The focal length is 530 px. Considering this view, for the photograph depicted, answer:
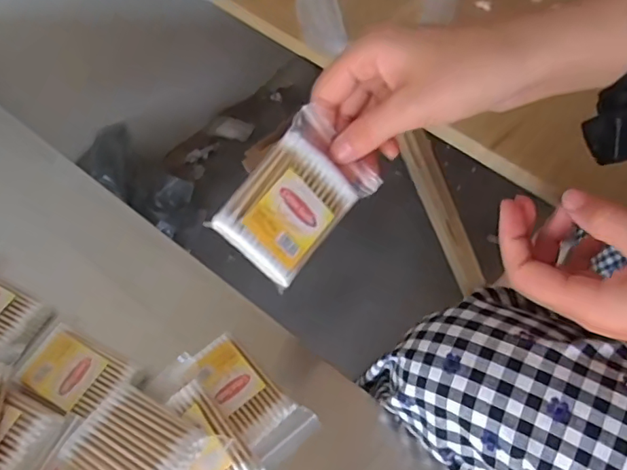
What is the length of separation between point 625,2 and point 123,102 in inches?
42.21

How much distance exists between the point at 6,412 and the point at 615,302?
0.349 metres

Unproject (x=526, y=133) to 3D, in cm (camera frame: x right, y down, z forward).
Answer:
(16.1, -7.7, 40.4)

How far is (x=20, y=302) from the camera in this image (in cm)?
37.9

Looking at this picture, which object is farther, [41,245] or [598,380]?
[41,245]

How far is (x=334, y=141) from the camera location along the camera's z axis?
1.018 feet

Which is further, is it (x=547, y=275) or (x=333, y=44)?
(x=333, y=44)

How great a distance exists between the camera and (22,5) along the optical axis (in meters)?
1.027

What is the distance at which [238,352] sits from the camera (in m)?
0.364

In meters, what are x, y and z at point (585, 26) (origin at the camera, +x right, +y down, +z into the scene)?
(0.133, -0.102, 0.260)

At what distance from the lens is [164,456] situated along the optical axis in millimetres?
296

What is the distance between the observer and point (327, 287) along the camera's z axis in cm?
102.0

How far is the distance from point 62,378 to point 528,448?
288 mm

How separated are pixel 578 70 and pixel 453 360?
16.6 cm

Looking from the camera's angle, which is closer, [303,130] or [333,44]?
[303,130]

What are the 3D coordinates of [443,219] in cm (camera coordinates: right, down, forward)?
(19.5, -2.3, 79.3)

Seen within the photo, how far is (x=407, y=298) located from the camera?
3.363 ft

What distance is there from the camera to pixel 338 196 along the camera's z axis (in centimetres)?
30.8

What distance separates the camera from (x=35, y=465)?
0.988 ft

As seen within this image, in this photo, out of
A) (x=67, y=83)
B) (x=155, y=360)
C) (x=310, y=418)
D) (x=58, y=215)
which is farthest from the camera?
(x=67, y=83)

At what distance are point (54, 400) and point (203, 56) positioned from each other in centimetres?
87.9

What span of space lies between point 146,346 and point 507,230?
26.8 cm

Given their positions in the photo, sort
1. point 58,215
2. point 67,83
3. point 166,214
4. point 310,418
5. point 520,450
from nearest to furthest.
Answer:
point 520,450, point 310,418, point 58,215, point 166,214, point 67,83
